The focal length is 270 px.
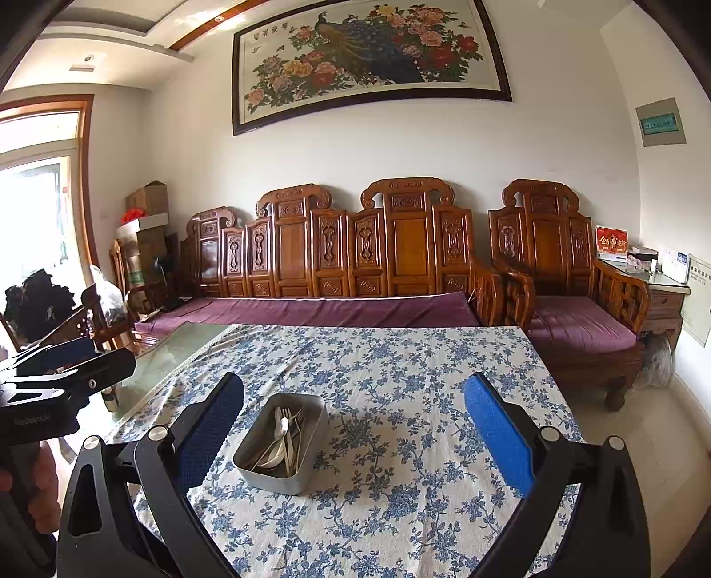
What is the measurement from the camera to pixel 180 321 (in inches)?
55.30

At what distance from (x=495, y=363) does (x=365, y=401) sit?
355 millimetres

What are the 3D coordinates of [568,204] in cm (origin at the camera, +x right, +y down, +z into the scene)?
(124.9, -55.7, 115.4)

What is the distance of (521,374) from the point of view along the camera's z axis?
570 mm

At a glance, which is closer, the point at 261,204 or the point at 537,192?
the point at 537,192

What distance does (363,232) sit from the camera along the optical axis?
1.511 meters

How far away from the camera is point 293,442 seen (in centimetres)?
46.5

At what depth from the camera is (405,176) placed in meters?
1.419

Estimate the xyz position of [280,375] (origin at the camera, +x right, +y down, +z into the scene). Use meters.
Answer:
(-0.194, 0.200, 0.686)

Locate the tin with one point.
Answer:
(280,476)

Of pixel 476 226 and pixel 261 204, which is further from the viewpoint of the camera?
pixel 261 204

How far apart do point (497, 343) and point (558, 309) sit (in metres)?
0.642

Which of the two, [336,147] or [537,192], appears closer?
[537,192]

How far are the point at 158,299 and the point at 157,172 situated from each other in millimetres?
1208

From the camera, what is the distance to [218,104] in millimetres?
1489

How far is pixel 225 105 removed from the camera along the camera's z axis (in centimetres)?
148.3

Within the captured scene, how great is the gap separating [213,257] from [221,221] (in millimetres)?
269

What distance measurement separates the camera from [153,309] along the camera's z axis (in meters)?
1.581
